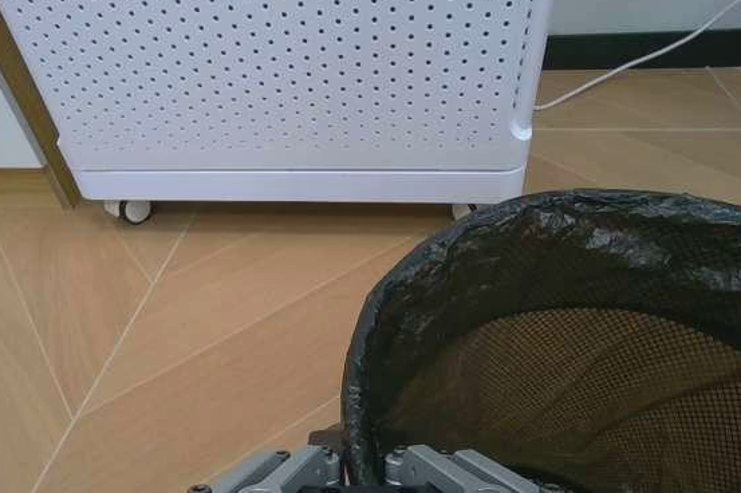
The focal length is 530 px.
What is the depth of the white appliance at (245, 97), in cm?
59.1
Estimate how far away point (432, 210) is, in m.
0.713
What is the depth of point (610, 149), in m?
0.776
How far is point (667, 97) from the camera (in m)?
0.869
